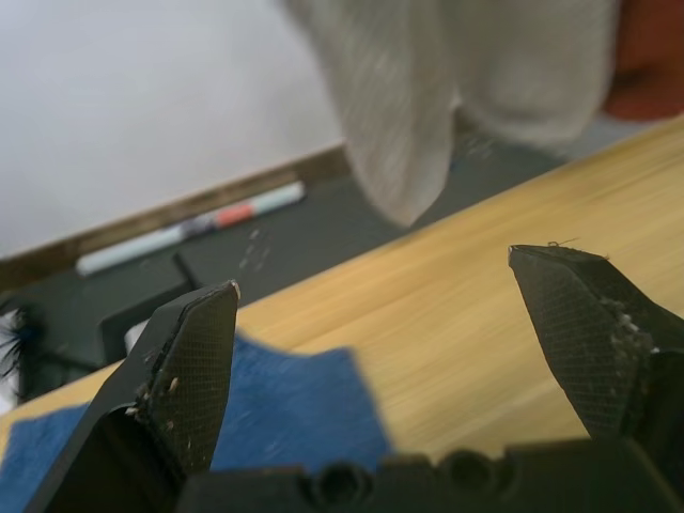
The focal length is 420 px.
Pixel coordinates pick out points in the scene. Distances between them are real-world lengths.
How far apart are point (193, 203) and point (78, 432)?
3.664 feet

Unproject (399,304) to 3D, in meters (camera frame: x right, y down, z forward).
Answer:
(0.029, 0.029, 0.239)

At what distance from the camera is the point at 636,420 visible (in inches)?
2.52

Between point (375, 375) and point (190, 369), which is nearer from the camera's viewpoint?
point (190, 369)

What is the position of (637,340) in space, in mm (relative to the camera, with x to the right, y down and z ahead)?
(42, 13, 62)

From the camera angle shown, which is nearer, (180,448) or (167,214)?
(180,448)

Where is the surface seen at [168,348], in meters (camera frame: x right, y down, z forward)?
(-0.030, 0.016, 0.070)

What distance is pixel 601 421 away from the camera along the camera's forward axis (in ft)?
0.233

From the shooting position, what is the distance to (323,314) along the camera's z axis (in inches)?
9.27

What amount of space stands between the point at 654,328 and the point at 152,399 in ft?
0.245

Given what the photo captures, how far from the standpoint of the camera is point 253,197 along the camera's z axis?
115.4cm

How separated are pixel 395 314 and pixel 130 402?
7.27 inches

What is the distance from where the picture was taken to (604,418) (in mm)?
70

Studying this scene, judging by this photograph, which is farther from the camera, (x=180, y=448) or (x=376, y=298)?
(x=376, y=298)

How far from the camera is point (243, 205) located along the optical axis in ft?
3.746

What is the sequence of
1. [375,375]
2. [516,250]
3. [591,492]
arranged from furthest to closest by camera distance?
[375,375]
[516,250]
[591,492]

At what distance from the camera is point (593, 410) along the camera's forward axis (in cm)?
7.3

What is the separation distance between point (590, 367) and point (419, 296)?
6.64 inches

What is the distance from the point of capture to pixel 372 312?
0.236 m

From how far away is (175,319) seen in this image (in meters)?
0.077

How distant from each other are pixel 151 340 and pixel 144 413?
1.5 cm

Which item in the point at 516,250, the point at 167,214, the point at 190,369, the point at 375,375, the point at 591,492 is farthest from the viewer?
the point at 167,214

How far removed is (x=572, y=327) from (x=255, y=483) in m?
0.061
